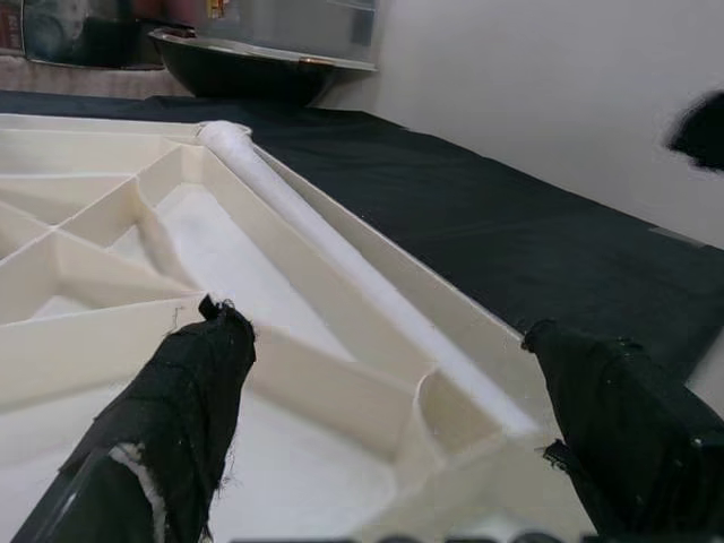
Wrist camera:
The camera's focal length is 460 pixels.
Prompt: So how far away from us is point (585, 344) in this picture, in cm?
Response: 8

Prompt: is the camera less than 35 cm away from point (394, 415)
Response: yes

Prompt: Is point (215, 23) nearer than 60 cm to the camera or not?
Response: no

Prompt: Determine the distance from point (129, 399) to point (394, 415). In cm, please.
Response: 12

Prompt: Point (384, 39) closer than point (129, 399)?
Response: no

Prompt: Point (609, 472) is how far from point (384, 39), in cm?
Response: 94

Prompt: distance from camera to point (609, 472), in cm?
Response: 8

Prompt: how far is it point (585, 344) to point (215, 23)
In cm, please.
Response: 94

